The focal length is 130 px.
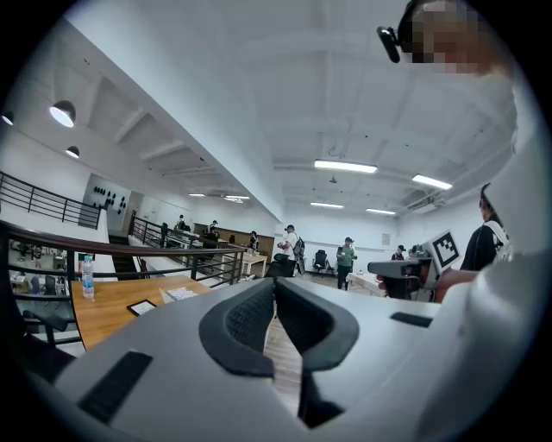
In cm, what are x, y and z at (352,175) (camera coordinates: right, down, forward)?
(250.8, -130.6, 368.2)

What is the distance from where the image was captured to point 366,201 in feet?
16.48

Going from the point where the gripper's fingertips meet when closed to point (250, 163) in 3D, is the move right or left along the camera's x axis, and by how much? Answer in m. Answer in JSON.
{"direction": "left", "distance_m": 0.477}

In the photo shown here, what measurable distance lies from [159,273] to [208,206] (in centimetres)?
684.9

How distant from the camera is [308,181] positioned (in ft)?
15.35

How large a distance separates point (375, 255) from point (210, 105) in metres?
7.59

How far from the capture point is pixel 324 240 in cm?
586.5

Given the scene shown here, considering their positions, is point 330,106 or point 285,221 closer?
point 330,106

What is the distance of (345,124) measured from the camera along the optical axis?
84.61 inches

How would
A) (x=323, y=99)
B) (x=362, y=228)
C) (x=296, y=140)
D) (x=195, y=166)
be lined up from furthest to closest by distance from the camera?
(x=362, y=228), (x=195, y=166), (x=296, y=140), (x=323, y=99)

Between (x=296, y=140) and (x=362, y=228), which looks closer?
(x=296, y=140)

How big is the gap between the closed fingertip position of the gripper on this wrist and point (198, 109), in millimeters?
1797

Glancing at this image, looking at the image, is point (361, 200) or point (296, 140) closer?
point (296, 140)

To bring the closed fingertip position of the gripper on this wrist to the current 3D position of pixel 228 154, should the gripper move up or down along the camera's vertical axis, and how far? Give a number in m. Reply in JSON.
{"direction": "up", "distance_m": 0.979}

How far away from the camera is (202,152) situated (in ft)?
4.59

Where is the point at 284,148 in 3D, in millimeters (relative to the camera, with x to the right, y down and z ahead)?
(279, -1835, 3236)

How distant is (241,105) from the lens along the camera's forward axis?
1.80m

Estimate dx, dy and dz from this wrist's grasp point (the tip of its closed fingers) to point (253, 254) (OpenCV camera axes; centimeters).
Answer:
(-63.7, 109.7, 372.7)

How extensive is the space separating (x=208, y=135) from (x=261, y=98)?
1.50 meters

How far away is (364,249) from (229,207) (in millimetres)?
7238

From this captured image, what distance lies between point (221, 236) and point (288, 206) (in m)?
4.00

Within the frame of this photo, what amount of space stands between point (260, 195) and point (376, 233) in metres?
5.96

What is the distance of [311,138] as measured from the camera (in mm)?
2743

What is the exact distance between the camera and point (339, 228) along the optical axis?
5838 millimetres

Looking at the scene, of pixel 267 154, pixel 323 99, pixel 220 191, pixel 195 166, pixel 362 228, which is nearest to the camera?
pixel 323 99

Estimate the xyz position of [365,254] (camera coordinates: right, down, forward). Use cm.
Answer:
(432.1, 178.6, 527.3)

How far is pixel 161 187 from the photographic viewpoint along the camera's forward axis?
548.8 centimetres
